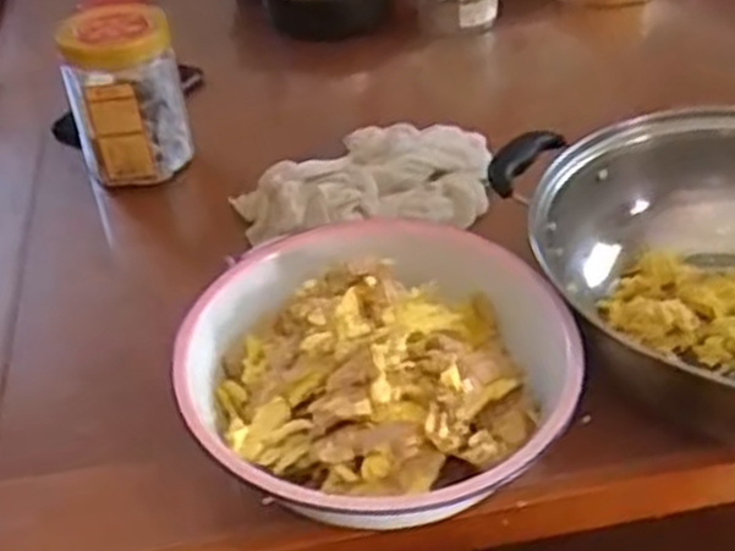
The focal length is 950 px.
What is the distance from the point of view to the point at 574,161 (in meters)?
0.638

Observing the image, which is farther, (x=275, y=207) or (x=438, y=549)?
(x=275, y=207)

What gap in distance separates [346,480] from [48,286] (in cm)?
37.2

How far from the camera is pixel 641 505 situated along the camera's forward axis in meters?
0.540

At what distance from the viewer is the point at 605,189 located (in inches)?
25.61

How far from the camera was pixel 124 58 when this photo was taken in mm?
730

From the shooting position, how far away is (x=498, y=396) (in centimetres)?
51.4

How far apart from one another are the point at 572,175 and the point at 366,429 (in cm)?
24.9

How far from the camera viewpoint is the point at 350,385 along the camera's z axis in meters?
0.503

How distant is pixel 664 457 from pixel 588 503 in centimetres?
4.9

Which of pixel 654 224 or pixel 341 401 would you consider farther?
pixel 654 224

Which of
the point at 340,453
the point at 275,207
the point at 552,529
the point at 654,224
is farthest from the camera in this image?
the point at 275,207

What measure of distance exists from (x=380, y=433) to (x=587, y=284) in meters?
0.220

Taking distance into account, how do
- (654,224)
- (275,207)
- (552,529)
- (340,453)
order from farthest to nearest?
(275,207) → (654,224) → (552,529) → (340,453)

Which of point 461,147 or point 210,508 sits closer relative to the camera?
point 210,508

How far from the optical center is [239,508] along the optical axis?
0.523 metres

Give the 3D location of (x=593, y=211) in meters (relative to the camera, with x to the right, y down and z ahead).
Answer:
(0.151, -0.043, 0.637)

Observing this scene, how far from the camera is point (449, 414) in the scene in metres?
0.482

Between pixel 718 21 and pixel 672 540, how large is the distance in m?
0.608

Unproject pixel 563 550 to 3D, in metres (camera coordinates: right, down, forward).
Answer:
(0.150, 0.210, 0.742)

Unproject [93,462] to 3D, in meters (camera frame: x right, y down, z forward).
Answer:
(-0.160, 0.109, 0.557)

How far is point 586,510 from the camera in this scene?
53.5cm

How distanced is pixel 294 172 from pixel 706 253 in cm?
30.7
